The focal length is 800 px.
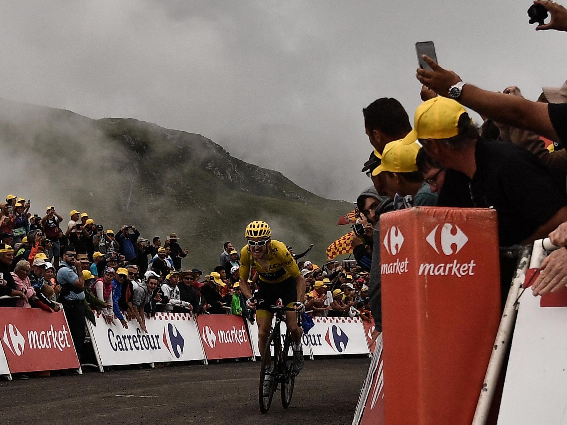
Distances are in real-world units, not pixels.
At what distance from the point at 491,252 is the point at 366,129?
2.67 meters

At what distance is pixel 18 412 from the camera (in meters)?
8.66

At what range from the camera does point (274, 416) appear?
28.2 ft

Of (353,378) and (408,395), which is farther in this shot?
(353,378)

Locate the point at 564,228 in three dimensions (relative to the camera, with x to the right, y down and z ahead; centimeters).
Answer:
(92, 5, 262)

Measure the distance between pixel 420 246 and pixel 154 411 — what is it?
6.57 meters

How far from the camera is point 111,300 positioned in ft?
53.0

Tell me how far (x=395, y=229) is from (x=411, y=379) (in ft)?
1.86

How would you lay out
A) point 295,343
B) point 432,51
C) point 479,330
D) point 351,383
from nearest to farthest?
point 479,330, point 432,51, point 295,343, point 351,383

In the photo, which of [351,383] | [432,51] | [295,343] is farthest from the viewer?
[351,383]

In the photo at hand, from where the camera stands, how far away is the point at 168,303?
1845 cm

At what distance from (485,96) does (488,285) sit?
0.78 m

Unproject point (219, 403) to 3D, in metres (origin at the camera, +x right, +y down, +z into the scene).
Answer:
(-0.78, 2.32, 9.71)

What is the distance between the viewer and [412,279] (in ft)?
9.48

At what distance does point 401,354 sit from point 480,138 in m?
1.02

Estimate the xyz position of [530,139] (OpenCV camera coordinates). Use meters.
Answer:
(1.36, -0.40, 4.39)

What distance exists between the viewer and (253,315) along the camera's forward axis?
20.7m

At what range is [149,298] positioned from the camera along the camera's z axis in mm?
17094

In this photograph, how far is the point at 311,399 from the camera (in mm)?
10461

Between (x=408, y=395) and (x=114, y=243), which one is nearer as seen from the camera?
(x=408, y=395)

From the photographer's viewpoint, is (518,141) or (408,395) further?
(518,141)

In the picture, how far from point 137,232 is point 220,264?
269 cm

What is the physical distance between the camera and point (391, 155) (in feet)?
15.6
